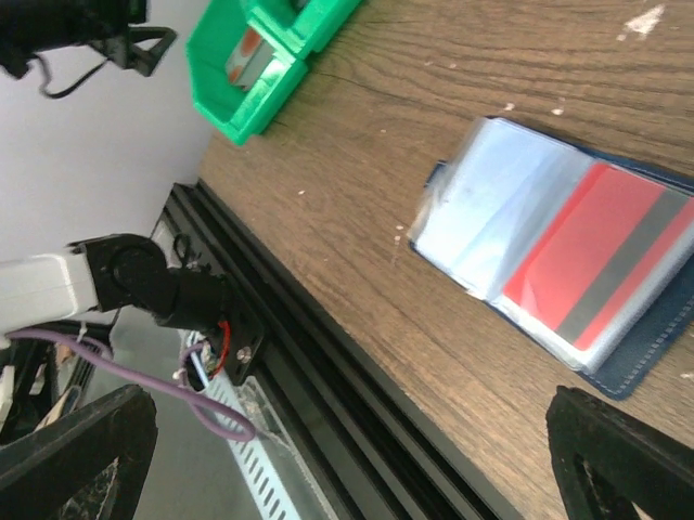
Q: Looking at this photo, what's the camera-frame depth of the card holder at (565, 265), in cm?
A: Approximately 21.7 cm.
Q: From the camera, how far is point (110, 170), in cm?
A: Roughly 63.0 cm from the viewpoint.
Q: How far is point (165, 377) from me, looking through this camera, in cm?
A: 54.3 cm, roughly.
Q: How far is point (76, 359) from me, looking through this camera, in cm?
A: Its depth is about 86.1 cm.
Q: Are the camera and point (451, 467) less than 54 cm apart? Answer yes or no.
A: Yes.
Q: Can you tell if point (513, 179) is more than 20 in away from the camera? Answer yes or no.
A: No.
